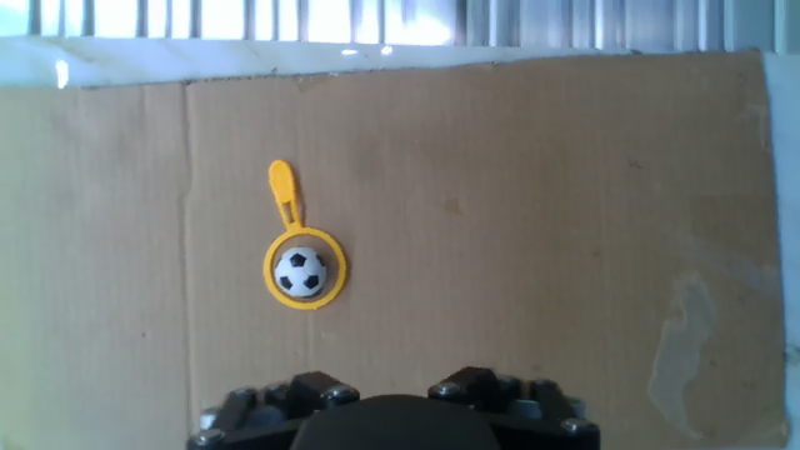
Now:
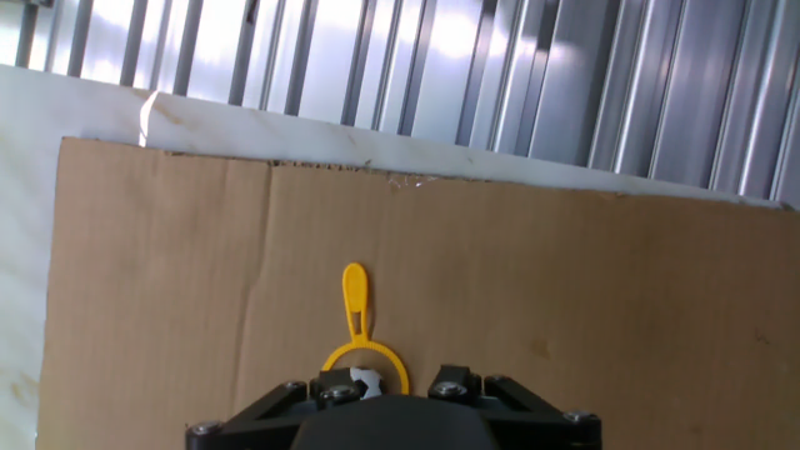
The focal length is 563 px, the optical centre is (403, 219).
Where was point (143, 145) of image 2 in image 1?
[61, 87]
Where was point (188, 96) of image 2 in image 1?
[96, 35]
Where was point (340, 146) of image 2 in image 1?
[245, 59]
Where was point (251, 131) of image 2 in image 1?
[161, 58]
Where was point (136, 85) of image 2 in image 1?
[45, 31]
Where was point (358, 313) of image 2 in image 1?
[287, 203]
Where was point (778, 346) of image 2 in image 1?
[648, 168]
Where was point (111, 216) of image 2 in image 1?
[41, 155]
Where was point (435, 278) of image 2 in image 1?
[352, 161]
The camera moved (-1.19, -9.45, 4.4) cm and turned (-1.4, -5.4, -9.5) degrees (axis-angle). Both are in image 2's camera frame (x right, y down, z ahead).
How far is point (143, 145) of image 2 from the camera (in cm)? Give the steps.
In image 1: (61, 87)
Lens distortion: small
Corrected for the turn = (61, 87) rotated by (1.4, 5.4, 9.5) degrees = (154, 31)
Disparity in y = 31 - 145 = -114 px
Pixels from centre = 31 - 219 = -188 px
Depth = (focal length × move down - pixels from centre × move ahead) / disparity = (563 × (-9.45) - (-188) × 4.4) / (-114) = (-5320.35 - (-827.2)) / (-114) = -4493.15 / (-114) = 39.4 cm
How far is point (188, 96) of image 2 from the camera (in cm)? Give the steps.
In image 1: (96, 35)
Lens distortion: small
Corrected for the turn = (96, 35) rotated by (1.4, 5.4, 9.5) degrees = (193, -15)
Disparity in y = -15 - 96 = -111 px
Pixels from centre = -15 - 219 = -234 px
Depth = (focal length × move down - pixels from centre × move ahead) / disparity = (563 × (-9.45) - (-234) × 4.4) / (-111) = (-5320.35 - (-1029.6)) / (-111) = -4290.75 / (-111) = 38.7 cm
